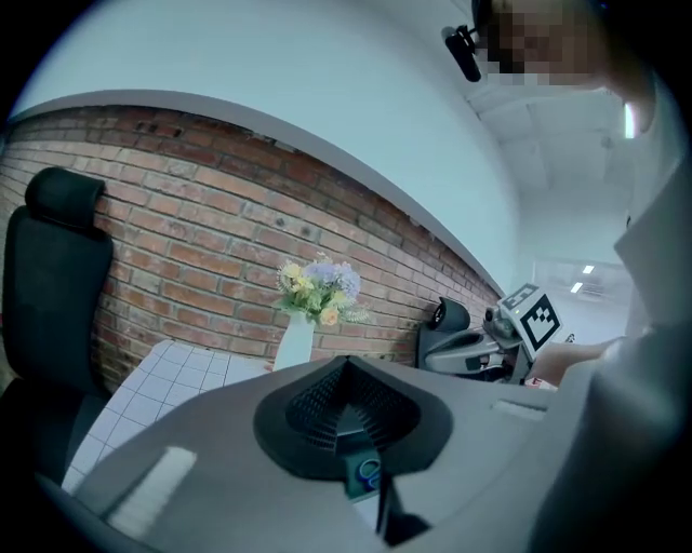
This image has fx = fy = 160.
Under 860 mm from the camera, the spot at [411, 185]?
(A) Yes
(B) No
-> (A)
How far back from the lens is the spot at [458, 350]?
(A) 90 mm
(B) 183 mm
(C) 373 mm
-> (B)
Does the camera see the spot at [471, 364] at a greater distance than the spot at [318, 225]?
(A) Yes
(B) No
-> (B)
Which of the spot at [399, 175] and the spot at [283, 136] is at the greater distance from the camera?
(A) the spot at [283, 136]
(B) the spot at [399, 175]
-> (B)
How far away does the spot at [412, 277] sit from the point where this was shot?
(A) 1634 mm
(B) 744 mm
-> (B)
